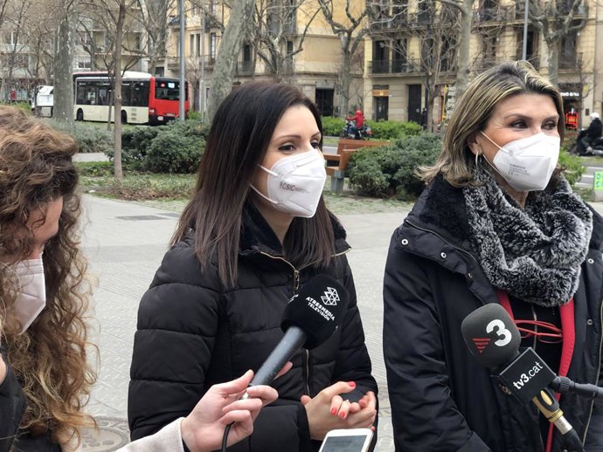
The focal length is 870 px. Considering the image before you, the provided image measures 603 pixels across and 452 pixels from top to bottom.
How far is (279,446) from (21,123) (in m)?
1.09

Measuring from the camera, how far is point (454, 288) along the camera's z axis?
271cm

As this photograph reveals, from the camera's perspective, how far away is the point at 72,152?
2250 mm

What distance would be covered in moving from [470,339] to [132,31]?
53681 mm

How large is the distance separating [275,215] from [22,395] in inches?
45.9

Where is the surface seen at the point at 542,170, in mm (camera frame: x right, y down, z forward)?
(808, -186, 2904)

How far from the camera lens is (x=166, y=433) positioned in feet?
6.85

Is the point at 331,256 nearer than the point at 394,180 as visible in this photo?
Yes

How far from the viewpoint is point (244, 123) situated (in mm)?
2645

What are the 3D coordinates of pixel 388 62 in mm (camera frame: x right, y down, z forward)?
(6327, -11923, 63000)

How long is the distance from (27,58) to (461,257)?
69317 millimetres

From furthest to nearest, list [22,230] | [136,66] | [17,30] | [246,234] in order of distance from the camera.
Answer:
1. [136,66]
2. [17,30]
3. [246,234]
4. [22,230]

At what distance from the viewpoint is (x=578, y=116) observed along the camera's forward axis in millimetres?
49562

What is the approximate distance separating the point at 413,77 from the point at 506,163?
197 feet

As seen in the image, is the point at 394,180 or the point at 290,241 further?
the point at 394,180

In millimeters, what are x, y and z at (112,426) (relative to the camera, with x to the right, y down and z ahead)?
(-1136, 1204, 5199)

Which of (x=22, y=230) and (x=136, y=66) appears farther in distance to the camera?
(x=136, y=66)

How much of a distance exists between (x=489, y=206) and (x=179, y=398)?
120cm

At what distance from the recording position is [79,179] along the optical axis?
7.55ft

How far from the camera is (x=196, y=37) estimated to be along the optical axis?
235 ft

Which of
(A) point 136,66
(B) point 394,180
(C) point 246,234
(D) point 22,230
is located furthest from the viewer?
(A) point 136,66

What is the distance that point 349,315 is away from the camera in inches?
109

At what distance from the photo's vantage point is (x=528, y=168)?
287 centimetres
